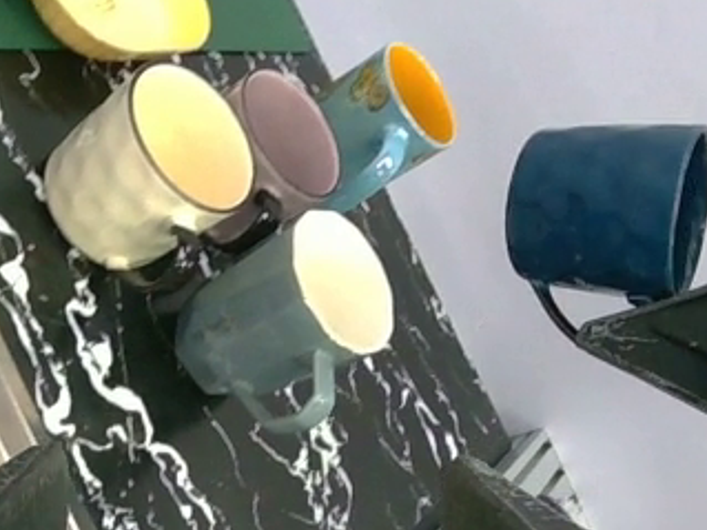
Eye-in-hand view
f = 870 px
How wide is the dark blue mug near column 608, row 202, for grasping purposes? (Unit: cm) 10.1 cm.
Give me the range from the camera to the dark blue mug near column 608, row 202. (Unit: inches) 16.3 in.
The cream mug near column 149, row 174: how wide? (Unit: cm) 8.1 cm.
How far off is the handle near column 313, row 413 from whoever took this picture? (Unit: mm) 436 mm.
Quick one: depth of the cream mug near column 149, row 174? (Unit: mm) 425 mm.
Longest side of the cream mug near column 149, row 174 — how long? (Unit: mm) 116 mm.
